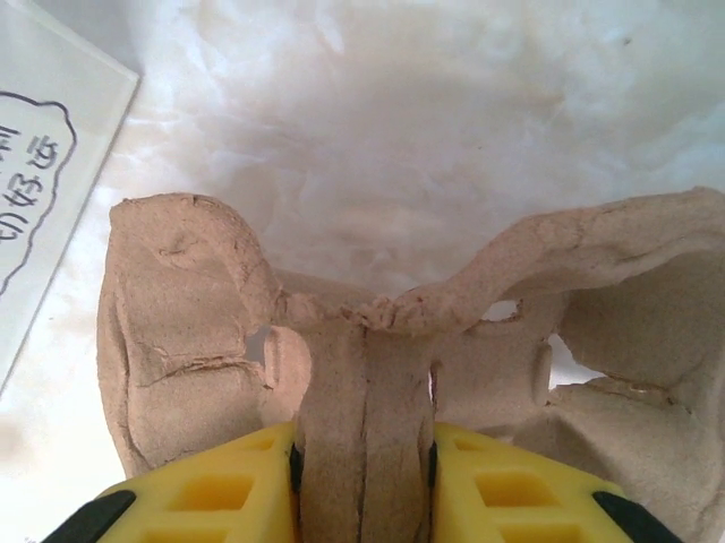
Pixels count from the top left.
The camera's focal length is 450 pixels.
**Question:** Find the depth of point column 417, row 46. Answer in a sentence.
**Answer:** Point column 417, row 46 sits about 0.167 m away.

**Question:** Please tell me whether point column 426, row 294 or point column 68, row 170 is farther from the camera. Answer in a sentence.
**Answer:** The farther one is point column 68, row 170.

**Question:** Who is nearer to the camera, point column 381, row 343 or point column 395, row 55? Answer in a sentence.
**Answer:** Pretty sure it's point column 381, row 343.

